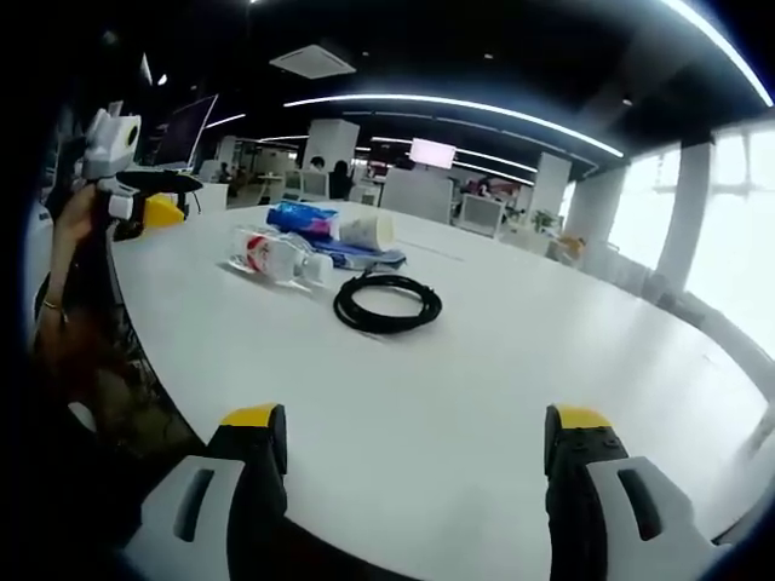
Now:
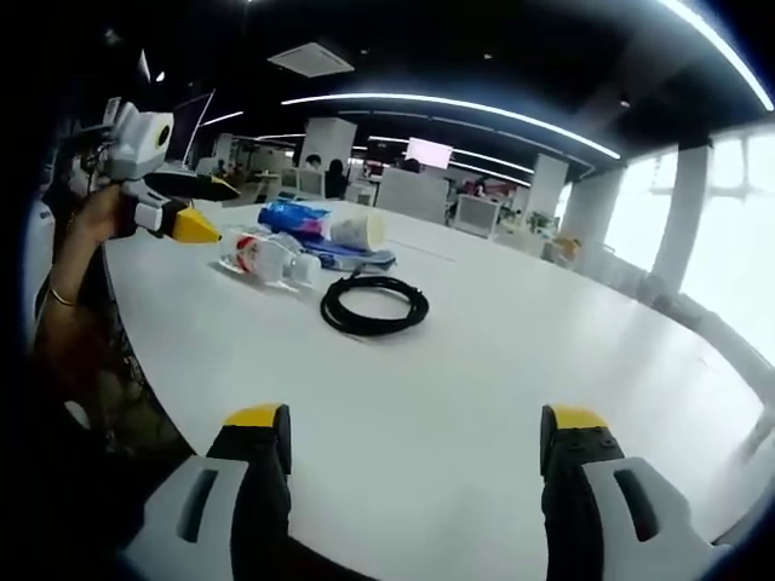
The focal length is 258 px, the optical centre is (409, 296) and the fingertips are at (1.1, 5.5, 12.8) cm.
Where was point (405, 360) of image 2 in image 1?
[416, 358]
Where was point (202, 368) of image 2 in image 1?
[214, 367]
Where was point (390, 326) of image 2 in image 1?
[403, 323]
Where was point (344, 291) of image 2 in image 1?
[357, 289]
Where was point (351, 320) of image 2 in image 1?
[365, 317]
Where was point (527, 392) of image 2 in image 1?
[531, 392]
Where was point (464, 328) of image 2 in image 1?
[475, 326]
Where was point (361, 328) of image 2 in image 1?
[375, 326]
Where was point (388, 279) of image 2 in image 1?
[399, 277]
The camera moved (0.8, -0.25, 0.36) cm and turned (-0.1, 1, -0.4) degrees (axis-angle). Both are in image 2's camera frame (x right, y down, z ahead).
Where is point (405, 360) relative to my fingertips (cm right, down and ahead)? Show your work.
Same point in image 1: (416, 358)
Lens distortion: small
Without the rotation = (416, 358) rotated by (0.1, -1, 0.4) degrees = (411, 358)
Parallax in x = 411 − 405 = 6 px, too small to triangulate
Estimated depth ≈ 22.6 cm
Right of the camera = (x − centre x) × depth ÷ focal length = (405 − 409) × 22.6 ÷ 258 = -0.4 cm
Down from the camera = (y − centre y) × depth ÷ focal length = (360 − 296) × 22.6 ÷ 258 = 5.6 cm
From the fingertips = (right, down, depth) − fingertips = (-0.4, 5.6, 22.6) − (1.1, 5.5, 12.8) = (-1.5, 0.1, 9.8) cm
Between the fingers? no
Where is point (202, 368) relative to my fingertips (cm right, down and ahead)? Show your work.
Same point in image 1: (214, 367)
Lens distortion: too large to triangulate
Estimated depth ≈ 14.5 cm
Right of the camera ≈ -15.9 cm
Down from the camera ≈ 5.6 cm
From the fingertips = (right, down, depth) − fingertips = (-15.9, 5.6, 14.5) − (1.1, 5.5, 12.8) = (-17.0, 0.1, 1.7) cm
Between the fingers? no
